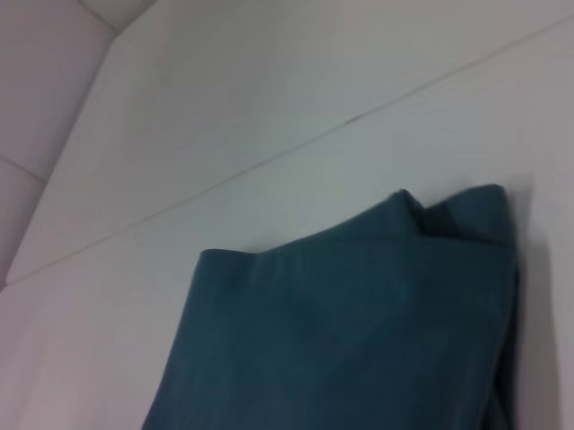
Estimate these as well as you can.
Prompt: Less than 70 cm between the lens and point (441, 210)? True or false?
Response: True.

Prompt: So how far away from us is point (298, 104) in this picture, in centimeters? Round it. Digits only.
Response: 52

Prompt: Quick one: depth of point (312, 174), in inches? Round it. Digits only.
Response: 18

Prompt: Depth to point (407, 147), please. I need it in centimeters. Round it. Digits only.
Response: 38

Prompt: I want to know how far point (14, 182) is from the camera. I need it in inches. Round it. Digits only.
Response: 39

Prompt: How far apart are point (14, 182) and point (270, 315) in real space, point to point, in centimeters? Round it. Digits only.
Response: 79

